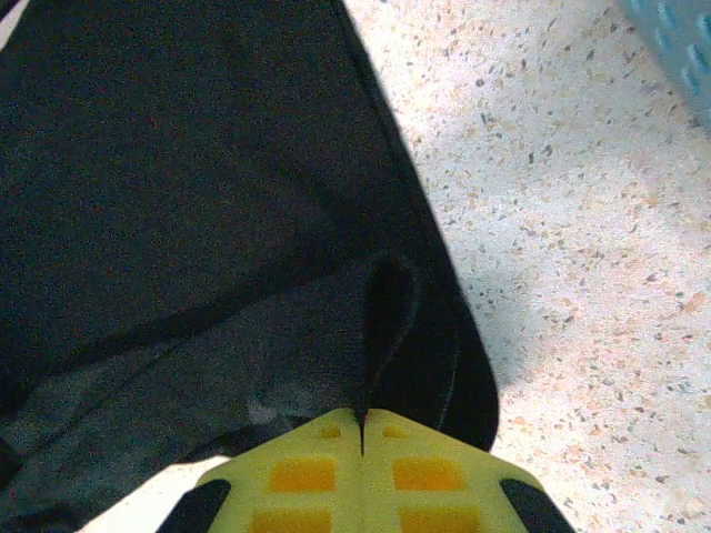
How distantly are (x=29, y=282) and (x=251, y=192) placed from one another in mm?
249

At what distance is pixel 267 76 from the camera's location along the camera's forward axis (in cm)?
23.1

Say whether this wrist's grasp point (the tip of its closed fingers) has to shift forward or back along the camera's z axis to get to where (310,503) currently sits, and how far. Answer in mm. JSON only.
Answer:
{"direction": "back", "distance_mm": 32}

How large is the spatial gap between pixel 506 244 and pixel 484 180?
0.03 m

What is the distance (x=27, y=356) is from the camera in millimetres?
356

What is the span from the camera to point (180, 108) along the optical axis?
0.859 feet

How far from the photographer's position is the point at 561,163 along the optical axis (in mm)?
165

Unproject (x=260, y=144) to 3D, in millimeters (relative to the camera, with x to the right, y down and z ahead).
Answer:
(-52, -67, 232)

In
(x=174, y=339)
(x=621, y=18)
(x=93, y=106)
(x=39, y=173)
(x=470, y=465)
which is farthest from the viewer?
(x=39, y=173)

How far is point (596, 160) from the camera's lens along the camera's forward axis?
0.524 ft

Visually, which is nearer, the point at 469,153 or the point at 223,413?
the point at 469,153

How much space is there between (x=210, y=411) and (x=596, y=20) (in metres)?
0.26

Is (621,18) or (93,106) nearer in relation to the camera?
(621,18)

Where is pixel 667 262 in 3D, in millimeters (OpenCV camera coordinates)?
(107, -3, 149)

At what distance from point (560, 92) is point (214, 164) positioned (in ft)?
0.59

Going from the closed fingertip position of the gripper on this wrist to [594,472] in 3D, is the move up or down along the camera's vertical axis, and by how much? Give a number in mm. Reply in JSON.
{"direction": "down", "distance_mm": 40}

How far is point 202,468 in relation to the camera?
0.26m

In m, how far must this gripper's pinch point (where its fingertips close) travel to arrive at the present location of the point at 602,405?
0.11

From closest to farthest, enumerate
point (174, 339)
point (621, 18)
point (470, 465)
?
point (470, 465)
point (621, 18)
point (174, 339)

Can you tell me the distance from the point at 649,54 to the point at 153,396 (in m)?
0.30

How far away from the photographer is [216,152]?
24.8 centimetres

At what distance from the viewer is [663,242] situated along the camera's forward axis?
149mm

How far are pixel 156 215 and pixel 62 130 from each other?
0.13m

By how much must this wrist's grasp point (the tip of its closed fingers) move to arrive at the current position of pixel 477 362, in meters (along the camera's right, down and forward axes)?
(0.048, 0.003, 0.087)

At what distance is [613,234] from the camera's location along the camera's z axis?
0.16 meters

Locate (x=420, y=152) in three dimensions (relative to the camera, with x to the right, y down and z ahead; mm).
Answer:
(28, -53, 193)

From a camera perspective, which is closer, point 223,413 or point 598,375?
point 598,375
